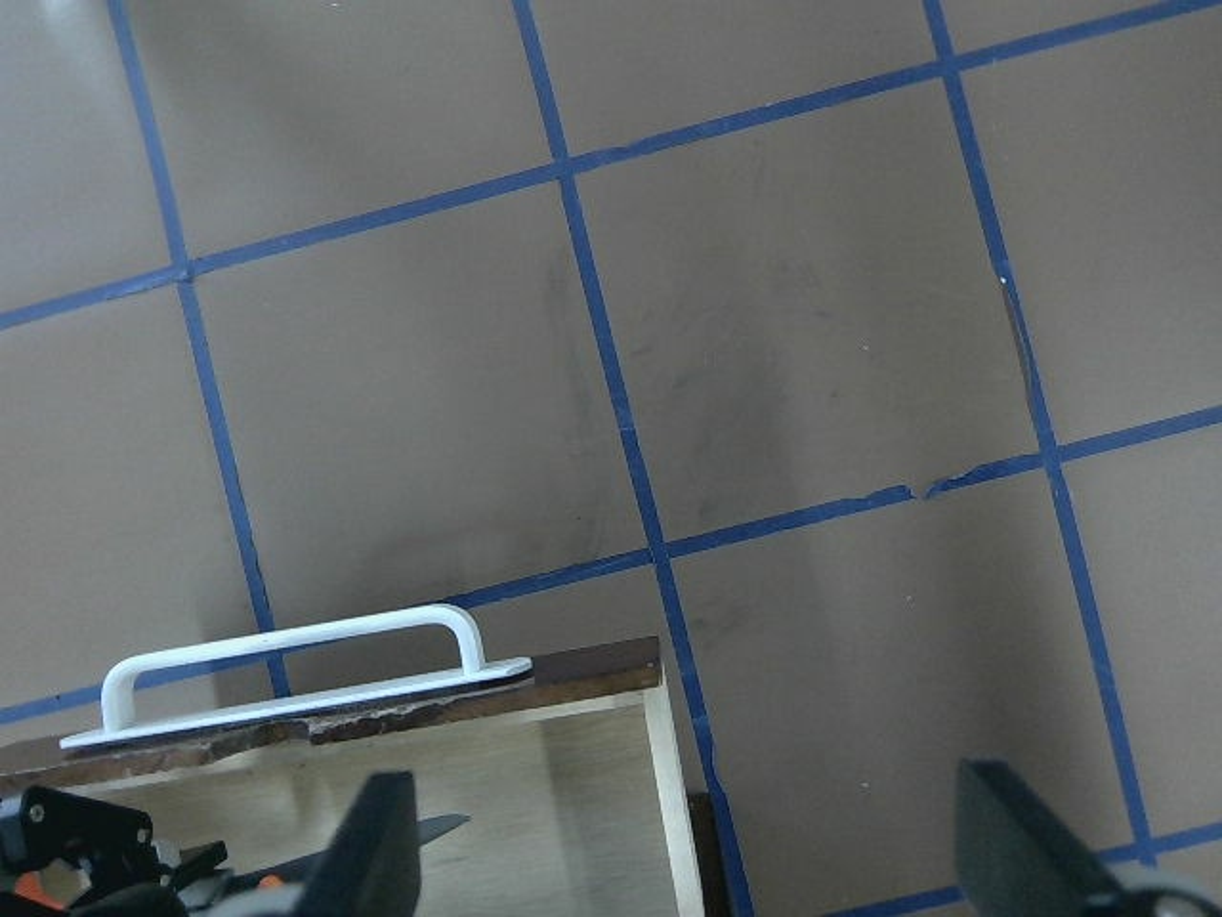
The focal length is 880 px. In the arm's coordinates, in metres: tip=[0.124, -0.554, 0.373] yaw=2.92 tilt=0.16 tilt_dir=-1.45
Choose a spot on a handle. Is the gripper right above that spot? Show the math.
Handle: pixel (121, 679)
Spot straight below the gripper: (671, 587)
Error right in the picture ≈ -0.243 m
Error up in the picture ≈ -0.022 m
Picture right, in the arm's axes = (cos(yaw), sin(yaw)) = (cos(2.92), sin(2.92)) = (-0.976, 0.220)
Picture up, in the arm's axes = (-sin(yaw), cos(yaw)) = (-0.220, -0.976)
Move = error right * picture right + error up * picture up = -0.243 * (-0.976, 0.220) + (-0.022) * (-0.220, -0.976) = (0.242, -0.032) m
New position = tip + move = (0.124, -0.554) + (0.242, -0.032) = (0.366, -0.586) m
Distance to move = sqrt(0.242^2 + (-0.032)^2) = 0.244 m
Lined up (within 0.02 m)? 0.244 >= 0.02, so no
